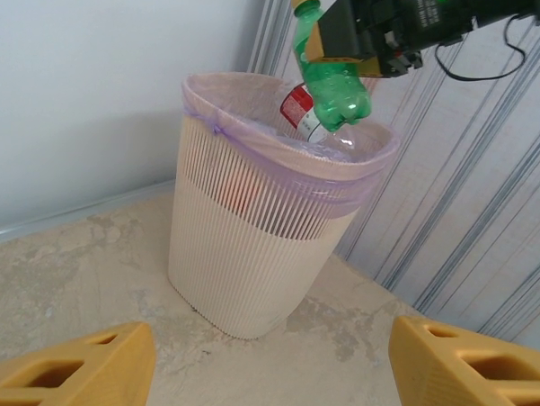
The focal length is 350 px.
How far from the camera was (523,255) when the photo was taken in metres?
0.594

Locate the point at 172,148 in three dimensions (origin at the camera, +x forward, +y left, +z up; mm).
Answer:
(831, 231, 130)

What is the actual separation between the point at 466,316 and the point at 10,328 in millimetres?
743

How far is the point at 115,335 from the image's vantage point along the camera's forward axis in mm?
81

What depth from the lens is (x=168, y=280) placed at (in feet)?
1.777

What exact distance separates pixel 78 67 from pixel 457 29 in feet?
1.799

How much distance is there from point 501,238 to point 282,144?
0.498 m

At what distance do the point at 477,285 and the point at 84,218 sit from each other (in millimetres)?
721

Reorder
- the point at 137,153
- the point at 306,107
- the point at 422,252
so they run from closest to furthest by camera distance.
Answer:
1. the point at 306,107
2. the point at 422,252
3. the point at 137,153

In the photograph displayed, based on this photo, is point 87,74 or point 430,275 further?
point 430,275

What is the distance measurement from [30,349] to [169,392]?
168mm

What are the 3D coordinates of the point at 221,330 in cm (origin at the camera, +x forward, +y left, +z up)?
(49.3, 6.9, -18.1)

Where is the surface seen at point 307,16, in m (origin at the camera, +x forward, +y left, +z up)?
(0.398, -0.043, 0.212)

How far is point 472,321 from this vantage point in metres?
0.671

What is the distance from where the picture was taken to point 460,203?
0.632 m

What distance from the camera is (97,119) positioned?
25.26 inches

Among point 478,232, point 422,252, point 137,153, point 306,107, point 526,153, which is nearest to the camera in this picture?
point 306,107

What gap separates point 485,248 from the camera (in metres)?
0.625

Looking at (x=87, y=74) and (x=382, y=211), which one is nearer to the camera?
(x=87, y=74)

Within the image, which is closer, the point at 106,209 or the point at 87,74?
the point at 87,74

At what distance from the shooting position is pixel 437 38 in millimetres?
314

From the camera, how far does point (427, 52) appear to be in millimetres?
605

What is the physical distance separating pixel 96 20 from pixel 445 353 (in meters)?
0.653
